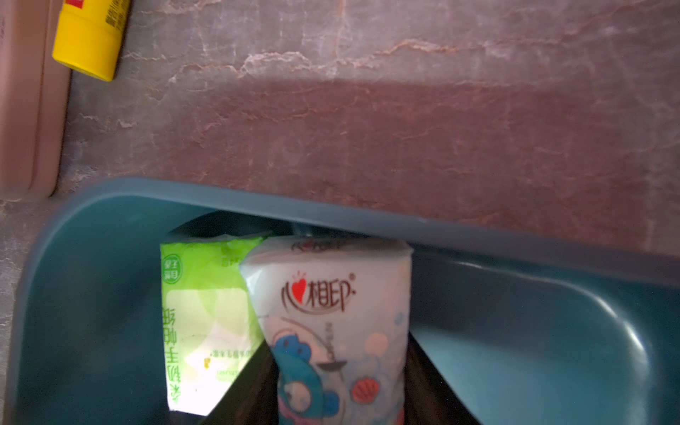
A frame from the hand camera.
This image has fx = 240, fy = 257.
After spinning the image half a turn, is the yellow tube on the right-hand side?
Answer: yes
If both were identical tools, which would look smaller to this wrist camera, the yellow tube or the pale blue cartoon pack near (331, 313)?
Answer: the yellow tube
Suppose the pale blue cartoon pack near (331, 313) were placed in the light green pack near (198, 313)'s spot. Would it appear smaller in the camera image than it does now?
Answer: yes
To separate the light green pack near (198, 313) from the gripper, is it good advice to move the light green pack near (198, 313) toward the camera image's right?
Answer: no
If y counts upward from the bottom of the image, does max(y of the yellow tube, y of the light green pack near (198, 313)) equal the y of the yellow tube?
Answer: yes
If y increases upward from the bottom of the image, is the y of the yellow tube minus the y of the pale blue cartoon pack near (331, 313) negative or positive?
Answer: positive
